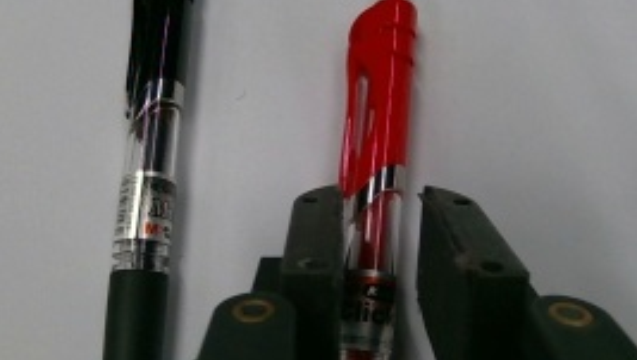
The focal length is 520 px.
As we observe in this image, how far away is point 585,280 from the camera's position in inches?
4.24

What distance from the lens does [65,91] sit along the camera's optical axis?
134 millimetres

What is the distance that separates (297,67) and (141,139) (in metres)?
0.042

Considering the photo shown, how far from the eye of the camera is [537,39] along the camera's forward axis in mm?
129

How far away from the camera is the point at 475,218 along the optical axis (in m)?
0.081

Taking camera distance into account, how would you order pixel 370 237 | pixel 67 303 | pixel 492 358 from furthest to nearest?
1. pixel 67 303
2. pixel 370 237
3. pixel 492 358

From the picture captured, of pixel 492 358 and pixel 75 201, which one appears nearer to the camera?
pixel 492 358

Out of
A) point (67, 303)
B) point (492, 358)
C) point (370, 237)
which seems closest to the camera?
point (492, 358)

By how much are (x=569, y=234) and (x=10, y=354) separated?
124mm

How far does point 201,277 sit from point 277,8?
7.3cm

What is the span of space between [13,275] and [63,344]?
21 mm

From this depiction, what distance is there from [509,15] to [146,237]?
10.3cm

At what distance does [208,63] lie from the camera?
13.4 cm

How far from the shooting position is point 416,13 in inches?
4.99

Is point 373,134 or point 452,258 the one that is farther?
point 373,134

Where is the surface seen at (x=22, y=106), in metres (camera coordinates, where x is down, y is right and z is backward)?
(-0.019, -0.076, -0.134)

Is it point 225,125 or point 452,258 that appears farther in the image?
point 225,125

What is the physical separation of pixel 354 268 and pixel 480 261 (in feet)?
0.082

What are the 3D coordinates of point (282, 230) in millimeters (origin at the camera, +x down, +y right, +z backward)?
(11, -8, -117)

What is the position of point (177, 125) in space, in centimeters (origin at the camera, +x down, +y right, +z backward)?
(-1.3, -3.3, -12.3)

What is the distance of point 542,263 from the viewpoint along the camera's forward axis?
109mm

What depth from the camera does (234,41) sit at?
0.446 ft

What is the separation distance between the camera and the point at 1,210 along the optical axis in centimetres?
12.4
